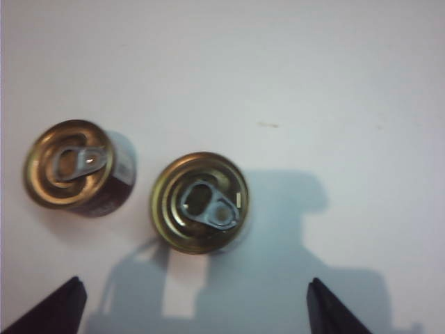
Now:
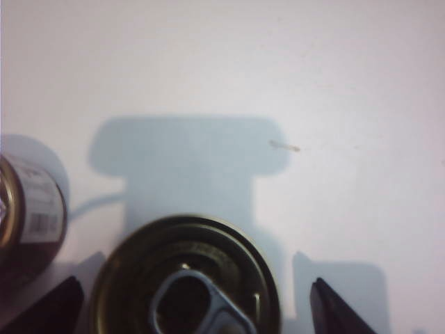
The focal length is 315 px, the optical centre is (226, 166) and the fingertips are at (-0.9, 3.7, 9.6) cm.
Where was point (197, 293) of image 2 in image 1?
[205, 193]
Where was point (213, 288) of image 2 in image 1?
[214, 189]
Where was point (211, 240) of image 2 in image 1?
[213, 166]
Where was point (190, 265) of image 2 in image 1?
[202, 179]
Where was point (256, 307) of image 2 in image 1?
[236, 199]
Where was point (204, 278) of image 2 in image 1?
[209, 184]
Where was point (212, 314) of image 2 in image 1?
[213, 202]
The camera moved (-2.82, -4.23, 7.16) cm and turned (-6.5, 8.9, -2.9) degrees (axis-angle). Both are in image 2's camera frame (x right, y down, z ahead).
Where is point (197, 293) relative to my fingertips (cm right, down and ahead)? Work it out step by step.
In image 1: (205, 193)
Lens distortion: small
Without the rotation = (205, 193) rotated by (6.5, -8.9, 2.9) degrees = (155, 155)
Parallax in y = 155 - 293 = -138 px
Pixels from centre = 155 - 166 = -11 px
Depth = (focal length · move down - pixels from centre · move ahead) / parallax = (315 · (-4.23) - (-11) · 7.16) / (-138) = (-1332.45 - (-78.76)) / (-138) = -1253.69 / (-138) = 9.1 cm
Right of the camera = (x - centre x) · depth / focal length = (197 - 226) · 9.1 / 315 = -0.8 cm
Down from the camera = (y - centre y) · depth / focal length = (293 - 166) · 9.1 / 315 = 3.7 cm
From the fingertips = (right, down, depth) - fingertips = (-0.8, 3.7, 9.1) - (-0.9, 3.7, 9.6) = (0.1, 0.0, -0.5) cm
Would closing now pinch that exact spot? yes
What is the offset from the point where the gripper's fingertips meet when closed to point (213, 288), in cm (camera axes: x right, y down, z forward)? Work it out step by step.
In image 1: (214, 189)
Lens distortion: small
Without the rotation = (214, 189) rotated by (6.5, -8.9, 2.9) degrees = (164, 151)
Parallax in y = 151 - 288 = -137 px
Pixels from centre = 151 - 166 = -15 px
Depth = (focal length · move down - pixels from centre · move ahead) / parallax = (315 · (-4.23) - (-15) · 7.16) / (-137) = (-1332.45 - (-107.4)) / (-137) = -1225.05 / (-137) = 8.9 cm
Right of the camera = (x - centre x) · depth / focal length = (213 - 226) · 8.9 / 315 = -0.4 cm
Down from the camera = (y - centre y) · depth / focal length = (288 - 166) · 8.9 / 315 = 3.4 cm
From the fingertips = (right, down, depth) - fingertips = (-0.4, 3.4, 8.9) - (-0.9, 3.7, 9.6) = (0.5, -0.3, -0.7) cm
Would closing now pinch that exact spot? yes
